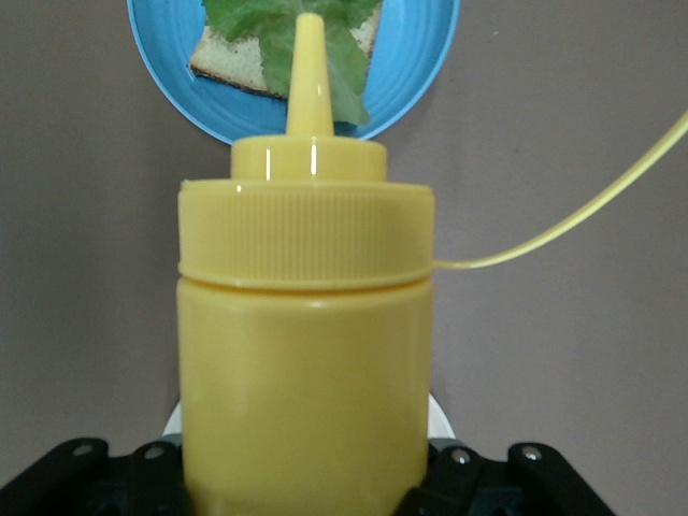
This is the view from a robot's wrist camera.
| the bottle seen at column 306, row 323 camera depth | 71 mm |
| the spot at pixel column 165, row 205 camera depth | 278 mm |
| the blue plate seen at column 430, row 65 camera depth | 252 mm |
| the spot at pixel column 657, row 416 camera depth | 292 mm |
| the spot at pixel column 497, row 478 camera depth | 100 mm |
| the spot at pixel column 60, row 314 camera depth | 283 mm |
